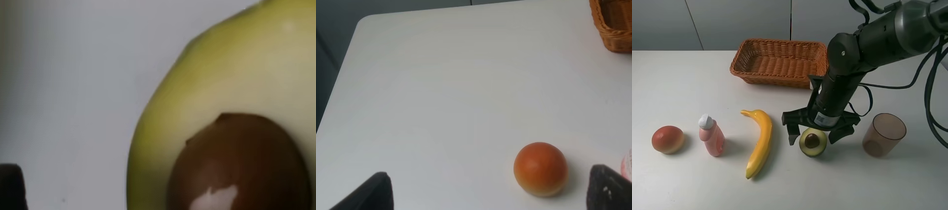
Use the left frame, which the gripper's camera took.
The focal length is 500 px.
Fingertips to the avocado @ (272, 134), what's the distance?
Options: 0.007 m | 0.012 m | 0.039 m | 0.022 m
0.022 m
